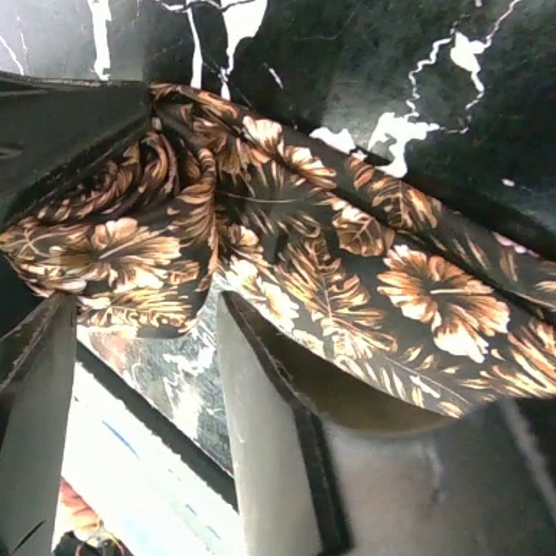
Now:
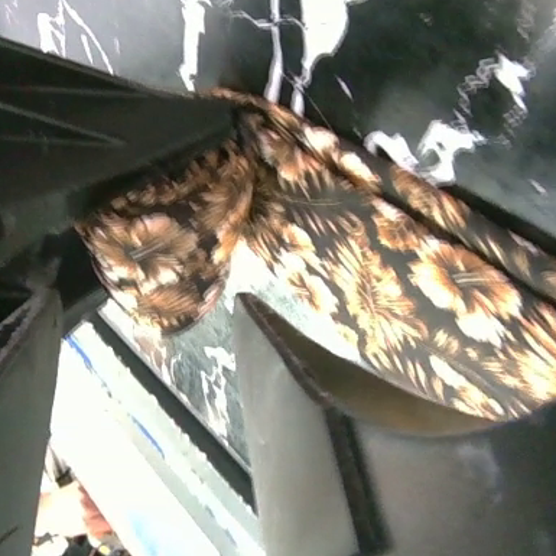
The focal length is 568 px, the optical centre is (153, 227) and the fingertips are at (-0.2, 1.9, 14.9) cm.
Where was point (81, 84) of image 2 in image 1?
out of view
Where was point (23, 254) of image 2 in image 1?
out of view
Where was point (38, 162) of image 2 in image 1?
out of view
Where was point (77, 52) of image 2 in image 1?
out of view
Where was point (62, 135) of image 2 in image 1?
out of view
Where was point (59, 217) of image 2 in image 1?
out of view
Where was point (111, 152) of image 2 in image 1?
[8, 165]
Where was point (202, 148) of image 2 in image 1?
[117, 145]
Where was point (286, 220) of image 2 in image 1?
[229, 220]
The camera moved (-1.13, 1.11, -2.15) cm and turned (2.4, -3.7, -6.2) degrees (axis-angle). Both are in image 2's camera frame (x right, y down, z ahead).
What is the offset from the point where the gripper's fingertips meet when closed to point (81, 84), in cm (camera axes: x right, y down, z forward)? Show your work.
In image 1: out of view, so can't triangulate
Depth by eye ~ 16.6 cm
Right of the camera = (x - centre x) * depth / focal length = (81 - 153) * 16.6 / 568 = -2.1 cm
Down from the camera = (y - centre y) * depth / focal length = (84 - 227) * 16.6 / 568 = -4.2 cm
From the fingertips = (right, down, depth) - fingertips = (-2.1, -4.2, 16.6) - (-0.2, 1.9, 14.9) = (-1.9, -6.1, 1.7) cm
Between the fingers? no
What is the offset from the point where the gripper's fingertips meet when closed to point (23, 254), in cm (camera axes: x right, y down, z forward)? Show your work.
In image 1: out of view, so can't triangulate
Depth by eye ~ 19.4 cm
Right of the camera = (x - centre x) * depth / focal length = (23 - 153) * 19.4 / 568 = -4.4 cm
Down from the camera = (y - centre y) * depth / focal length = (254 - 227) * 19.4 / 568 = 0.9 cm
From the fingertips = (right, down, depth) - fingertips = (-4.4, 0.9, 19.4) - (-0.2, 1.9, 14.9) = (-4.2, -1.0, 4.5) cm
Between the fingers? no
